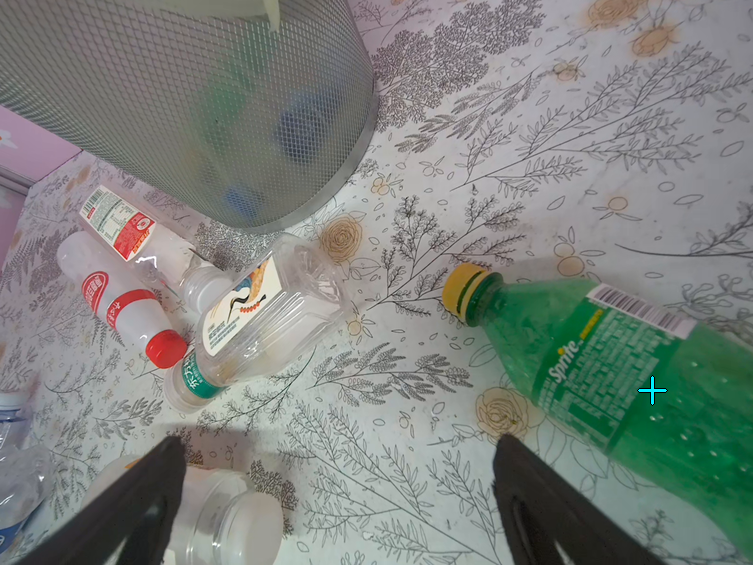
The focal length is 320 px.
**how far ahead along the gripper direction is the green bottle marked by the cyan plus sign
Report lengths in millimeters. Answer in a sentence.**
In the gripper's forward direction, the gap from the tips to the green bottle marked by the cyan plus sign measures 18 mm.

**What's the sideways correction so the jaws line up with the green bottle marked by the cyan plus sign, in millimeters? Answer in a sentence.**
The left-right offset of the green bottle marked by the cyan plus sign with respect to the end effector is 109 mm to the right.

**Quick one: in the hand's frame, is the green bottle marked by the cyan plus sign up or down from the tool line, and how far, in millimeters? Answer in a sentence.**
The up/down offset of the green bottle marked by the cyan plus sign from the tool axis, in the gripper frame, is 5 mm up.

